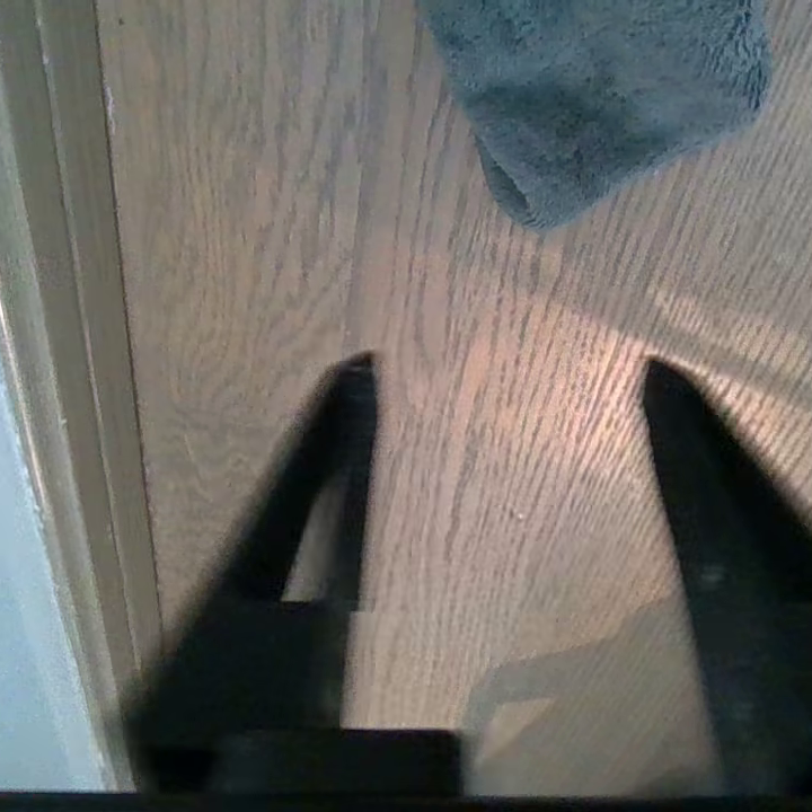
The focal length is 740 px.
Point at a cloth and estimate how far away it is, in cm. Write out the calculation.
Location: (594, 103)
Edges: (465, 115), (757, 115)
Apparent size = 757 - 465 = 292 px
Real size ~ 10.8 cm
Depth = focal length * real size / apparent size = 740 * 10.8 / 292 = 27.4 cm
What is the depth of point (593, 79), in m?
0.266
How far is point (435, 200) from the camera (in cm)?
32.7
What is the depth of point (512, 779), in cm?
58.4
